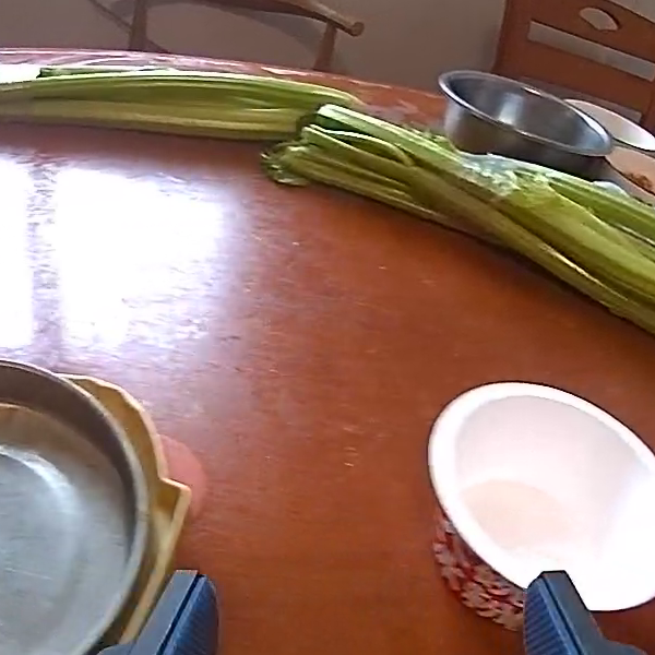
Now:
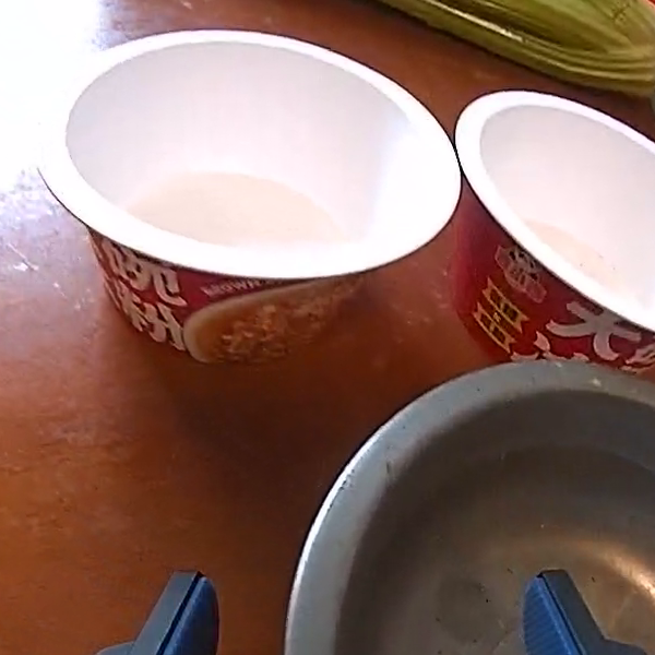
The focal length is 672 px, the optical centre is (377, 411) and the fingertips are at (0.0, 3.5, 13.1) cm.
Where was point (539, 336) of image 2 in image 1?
out of view
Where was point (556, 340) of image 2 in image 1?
out of view
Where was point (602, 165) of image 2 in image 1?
out of view
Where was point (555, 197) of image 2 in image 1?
out of view
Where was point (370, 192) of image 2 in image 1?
[609, 514]
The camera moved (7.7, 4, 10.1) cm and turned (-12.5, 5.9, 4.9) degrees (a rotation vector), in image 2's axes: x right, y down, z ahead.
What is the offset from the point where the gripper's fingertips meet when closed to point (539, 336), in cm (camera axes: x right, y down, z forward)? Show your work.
Same point in image 1: out of view, so can't triangulate
Depth by eye: about 18.6 cm
Right of the camera = (x - centre x) * depth / focal length = (539 - 377) * 18.6 / 672 = 4.5 cm
Down from the camera = (y - centre y) * depth / focal length = (336 - 411) * 18.6 / 672 = -2.1 cm
Offset = (right, down, depth) - fingertips = (4.5, -2.1, 18.6) - (0.0, 3.5, 13.1) = (4.5, -5.6, 5.5) cm
Between the fingers? no
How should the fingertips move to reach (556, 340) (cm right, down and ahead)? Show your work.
Same point in image 1: out of view, so can't triangulate
Depth by eye: about 18.4 cm
Right of the camera: about 5.1 cm
Down from the camera: about -2.0 cm
Offset = (right, down, depth) - fingertips = (5.1, -2.0, 18.4) - (0.0, 3.5, 13.1) = (5.1, -5.5, 5.3) cm
Between the fingers? no
